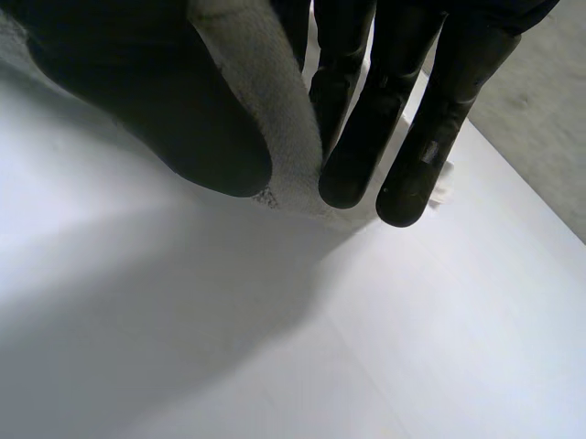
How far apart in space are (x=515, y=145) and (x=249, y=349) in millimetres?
594

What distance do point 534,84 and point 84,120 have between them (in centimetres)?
61.5

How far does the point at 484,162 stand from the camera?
0.512 metres

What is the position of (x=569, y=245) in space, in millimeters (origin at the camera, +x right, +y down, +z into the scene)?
(389, 40, 496)

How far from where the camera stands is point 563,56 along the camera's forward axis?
0.512 meters

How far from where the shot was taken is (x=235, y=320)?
0.158 m

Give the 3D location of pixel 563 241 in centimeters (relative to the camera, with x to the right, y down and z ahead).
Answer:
(37.5, 3.5, 48.9)

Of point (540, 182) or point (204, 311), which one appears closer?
point (204, 311)

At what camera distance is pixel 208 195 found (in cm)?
18.6

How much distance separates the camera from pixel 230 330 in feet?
0.507

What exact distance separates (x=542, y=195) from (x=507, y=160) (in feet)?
0.248

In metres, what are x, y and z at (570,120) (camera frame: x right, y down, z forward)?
(0.412, -0.141, 0.524)

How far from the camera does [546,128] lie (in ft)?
1.789

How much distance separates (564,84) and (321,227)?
0.522 metres

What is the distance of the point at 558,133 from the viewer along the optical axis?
53.7 centimetres

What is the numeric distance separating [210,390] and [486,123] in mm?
621

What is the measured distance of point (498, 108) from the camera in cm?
57.8

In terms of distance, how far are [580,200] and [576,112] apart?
13.2 cm

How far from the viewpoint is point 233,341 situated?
0.501 ft
